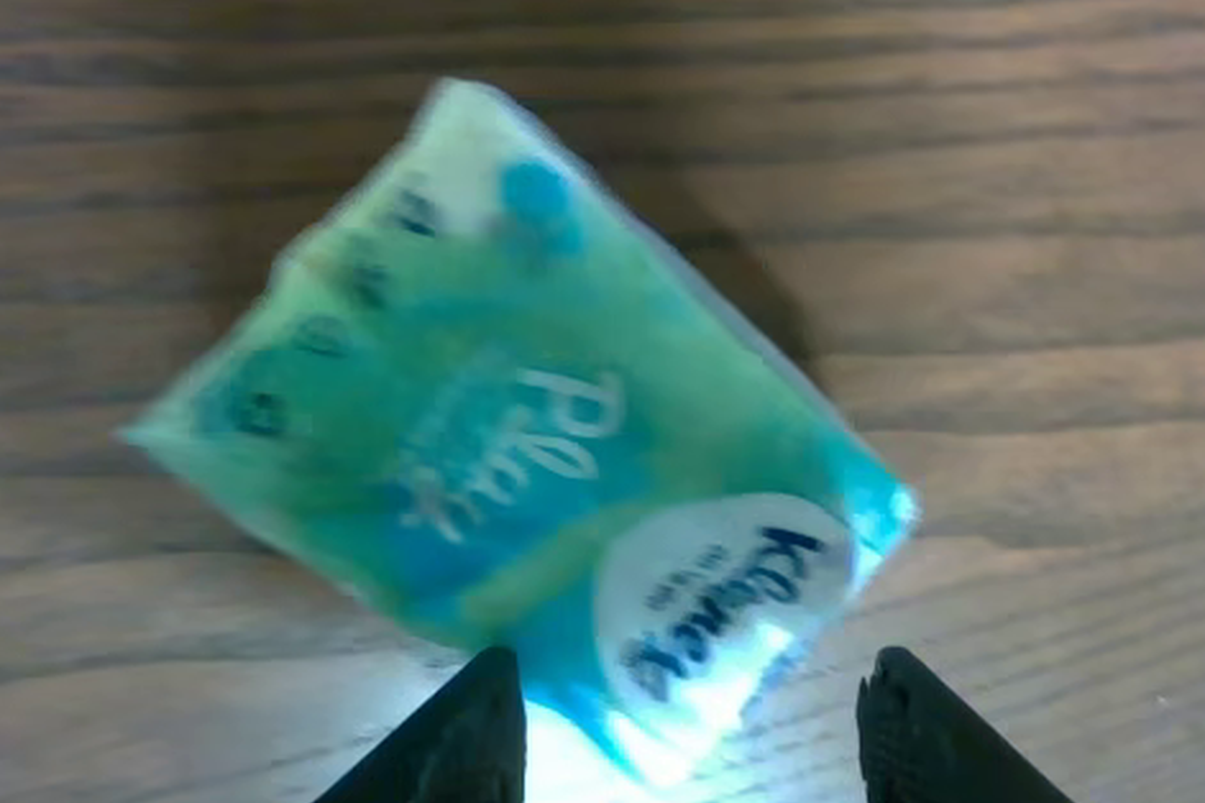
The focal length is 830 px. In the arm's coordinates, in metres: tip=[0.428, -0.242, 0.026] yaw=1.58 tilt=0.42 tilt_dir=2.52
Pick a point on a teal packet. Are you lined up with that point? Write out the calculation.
Teal packet: pixel (489, 415)
Where the gripper would land: (678, 697)
Gap right in the picture ≈ -0.021 m
Gap up in the picture ≈ 0.033 m
Picture right, in the arm's axes = (cos(yaw), sin(yaw)) = (cos(1.58), sin(1.58)) = (-0.009, 1.000)
Picture up, in the arm's axes = (-sin(yaw), cos(yaw)) = (-1.000, -0.009)
Move = gap right * picture right + gap up * picture up = -0.021 * (-0.009, 1.000) + 0.033 * (-1.000, -0.009) = (-0.033, -0.021) m
New position = tip + move = (0.428, -0.242) + (-0.033, -0.021) = (0.395, -0.263) m
Distance to move = sqrt((-0.033)^2 + (-0.021)^2) = 0.039 m
Lined up (within 0.02 m)? 0.039 >= 0.02, so no
